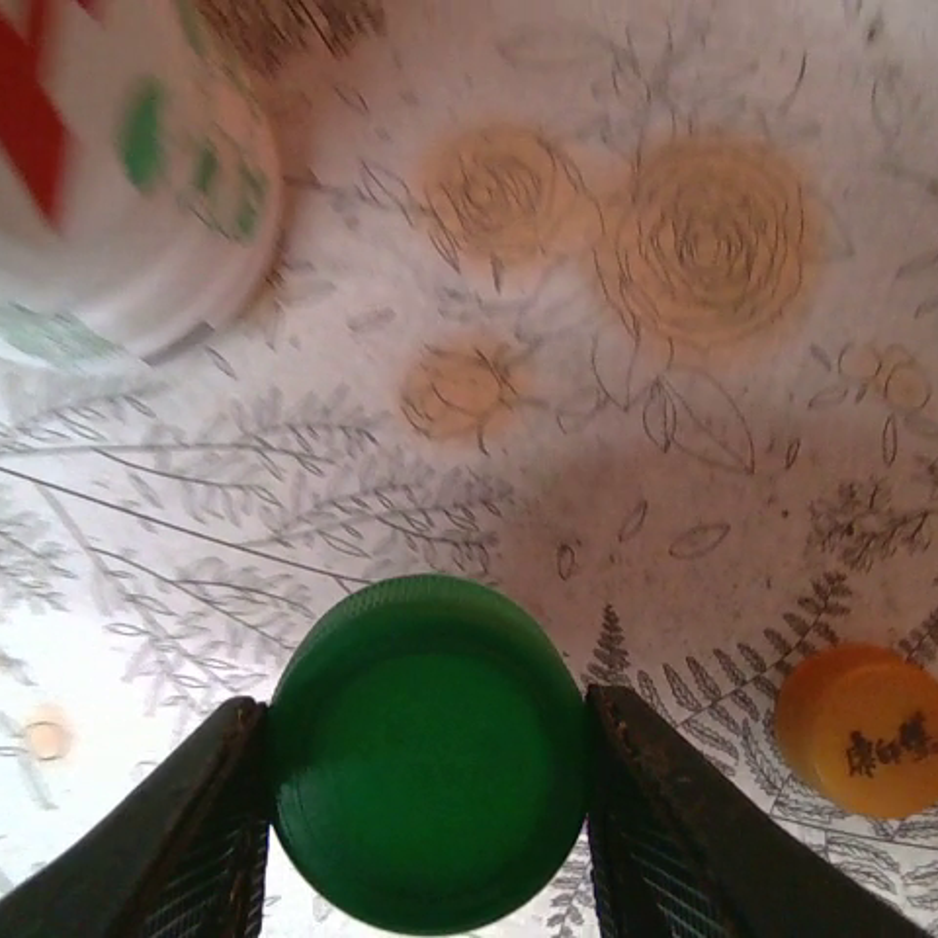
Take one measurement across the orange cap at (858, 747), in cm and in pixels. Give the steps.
True size ≈ 2.9 cm
Opposite edges: (826, 796), (914, 665)
Size in pixels = √((914 - 826)² + (796 - 665)²) = 158 px
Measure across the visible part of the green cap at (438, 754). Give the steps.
True size ≈ 3.7 cm
Opposite edges: (269, 761), (584, 748)
Size in pixels = √((584 - 269)² + (761 - 748)²) = 315 px
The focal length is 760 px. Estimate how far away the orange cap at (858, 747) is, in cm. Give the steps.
Distance from the camera = focal length · true size / size in pixels = 760 · 2.9 / 158 = 13.9 cm
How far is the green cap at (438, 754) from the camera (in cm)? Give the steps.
Distance from the camera = focal length · true size / size in pixels = 760 · 3.7 / 315 = 8.9 cm
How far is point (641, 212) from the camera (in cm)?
14.7
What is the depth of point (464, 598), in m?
0.093
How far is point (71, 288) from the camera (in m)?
0.095
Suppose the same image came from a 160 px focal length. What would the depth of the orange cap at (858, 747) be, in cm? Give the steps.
Distance from the camera = focal length · true size / size in pixels = 160 · 2.9 / 158 = 2.9 cm
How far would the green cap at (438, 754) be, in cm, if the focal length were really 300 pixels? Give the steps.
Distance from the camera = focal length · true size / size in pixels = 300 · 3.7 / 315 = 3.5 cm
